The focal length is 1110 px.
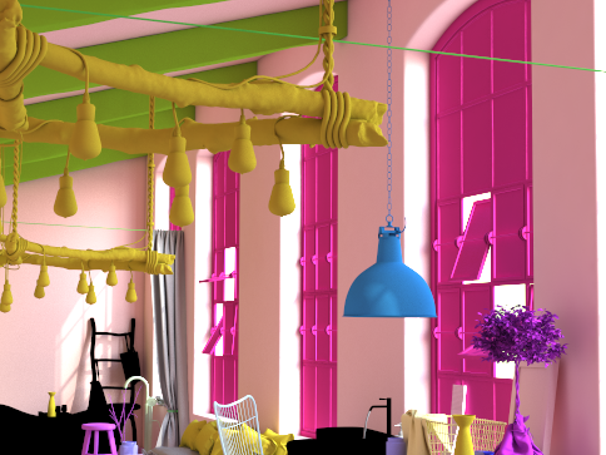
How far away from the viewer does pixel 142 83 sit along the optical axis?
364 cm

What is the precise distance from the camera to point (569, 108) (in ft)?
19.4

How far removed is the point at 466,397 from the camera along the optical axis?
7142mm

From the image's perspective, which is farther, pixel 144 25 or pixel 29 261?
pixel 29 261

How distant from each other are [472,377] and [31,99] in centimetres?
457

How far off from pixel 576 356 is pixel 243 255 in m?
5.23

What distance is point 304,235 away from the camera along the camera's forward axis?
9.73 meters

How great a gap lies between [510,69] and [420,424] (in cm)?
220

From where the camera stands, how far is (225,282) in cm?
1221

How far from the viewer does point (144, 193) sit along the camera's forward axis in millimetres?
14245

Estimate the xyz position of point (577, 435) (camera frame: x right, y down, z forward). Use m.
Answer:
(1.38, 1.05, 5.71)

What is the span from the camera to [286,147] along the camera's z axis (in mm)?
9802

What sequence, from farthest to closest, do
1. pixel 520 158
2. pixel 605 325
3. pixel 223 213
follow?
pixel 223 213 → pixel 520 158 → pixel 605 325

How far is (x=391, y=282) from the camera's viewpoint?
20.0ft

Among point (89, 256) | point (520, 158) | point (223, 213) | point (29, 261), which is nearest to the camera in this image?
point (520, 158)

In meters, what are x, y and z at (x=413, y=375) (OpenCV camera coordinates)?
(0.74, 0.99, 7.49)

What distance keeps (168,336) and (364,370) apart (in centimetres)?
480

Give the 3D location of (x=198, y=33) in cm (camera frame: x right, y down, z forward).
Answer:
(-76, -141, 808)

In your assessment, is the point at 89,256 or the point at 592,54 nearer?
the point at 592,54

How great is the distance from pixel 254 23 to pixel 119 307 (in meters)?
6.58

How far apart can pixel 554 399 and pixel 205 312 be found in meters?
6.72

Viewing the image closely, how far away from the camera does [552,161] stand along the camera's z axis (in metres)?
6.01

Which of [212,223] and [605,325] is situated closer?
[605,325]
